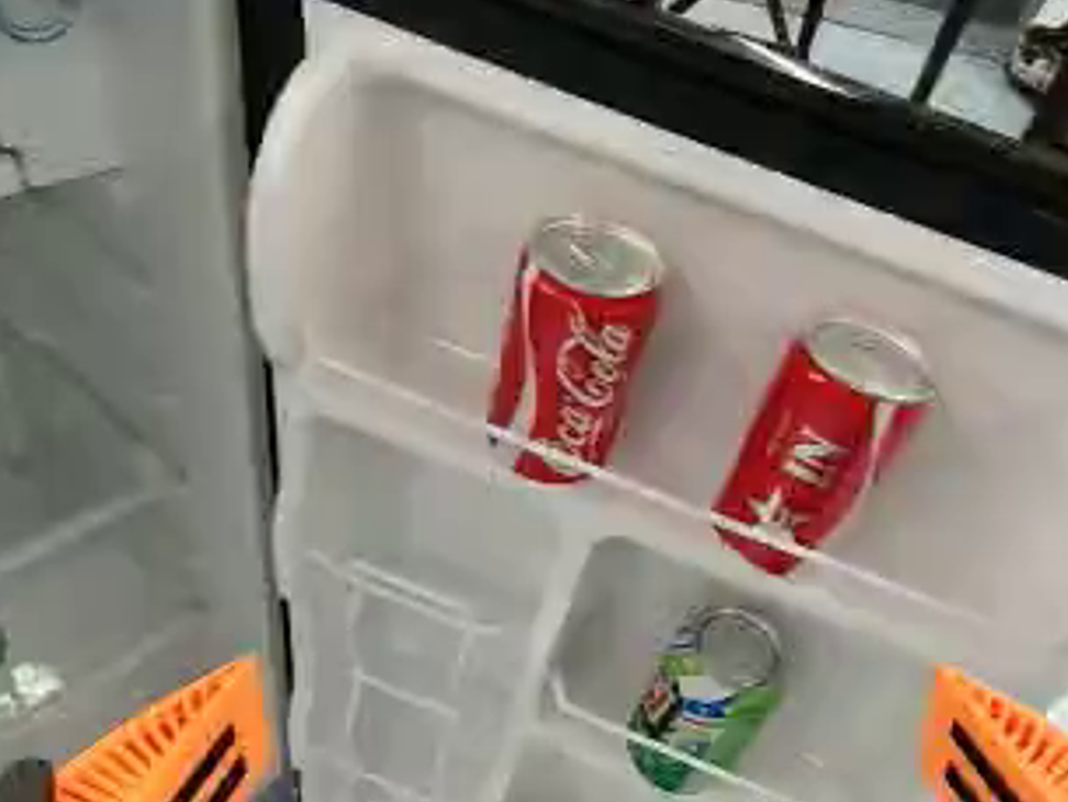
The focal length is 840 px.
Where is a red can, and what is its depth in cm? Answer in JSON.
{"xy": [845, 397], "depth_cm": 30.4}
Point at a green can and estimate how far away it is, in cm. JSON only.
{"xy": [716, 684], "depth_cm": 43.1}
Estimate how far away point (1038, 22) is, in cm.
367.3
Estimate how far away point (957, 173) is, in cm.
29.5
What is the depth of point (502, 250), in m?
0.369
